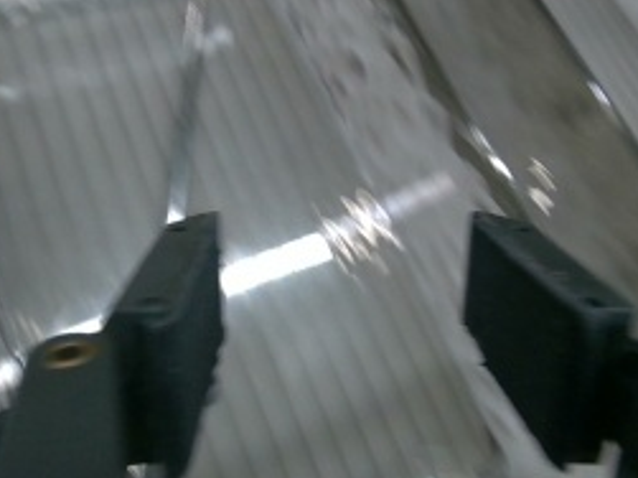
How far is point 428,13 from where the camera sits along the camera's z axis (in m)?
0.283

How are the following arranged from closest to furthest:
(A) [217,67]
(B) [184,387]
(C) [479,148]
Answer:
(B) [184,387]
(A) [217,67]
(C) [479,148]

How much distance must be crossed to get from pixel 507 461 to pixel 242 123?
17.0 centimetres

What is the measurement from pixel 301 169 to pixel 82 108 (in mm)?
93

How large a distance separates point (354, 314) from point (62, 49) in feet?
0.537

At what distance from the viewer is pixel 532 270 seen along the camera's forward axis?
83 millimetres

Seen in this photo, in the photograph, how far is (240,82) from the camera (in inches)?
9.47

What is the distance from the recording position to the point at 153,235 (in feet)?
0.681

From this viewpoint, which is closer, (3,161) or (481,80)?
(3,161)

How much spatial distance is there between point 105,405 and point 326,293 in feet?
0.529

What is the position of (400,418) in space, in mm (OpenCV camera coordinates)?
(30, 66, 208)

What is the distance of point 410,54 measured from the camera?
0.889ft

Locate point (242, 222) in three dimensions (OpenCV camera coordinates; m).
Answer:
(-0.030, -0.007, 0.219)

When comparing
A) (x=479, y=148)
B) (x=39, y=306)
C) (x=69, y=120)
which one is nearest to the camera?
(x=39, y=306)

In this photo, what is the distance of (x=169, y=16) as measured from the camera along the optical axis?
0.244m

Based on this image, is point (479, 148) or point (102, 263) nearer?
point (102, 263)

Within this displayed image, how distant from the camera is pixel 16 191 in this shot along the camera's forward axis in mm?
200

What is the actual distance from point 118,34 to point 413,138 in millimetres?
139

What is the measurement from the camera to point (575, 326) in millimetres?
73

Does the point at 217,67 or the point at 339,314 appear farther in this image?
the point at 217,67

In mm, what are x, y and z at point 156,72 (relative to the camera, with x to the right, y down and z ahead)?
(-70, -72, 232)

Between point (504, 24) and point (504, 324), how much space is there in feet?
0.827

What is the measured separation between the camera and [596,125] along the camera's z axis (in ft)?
0.938
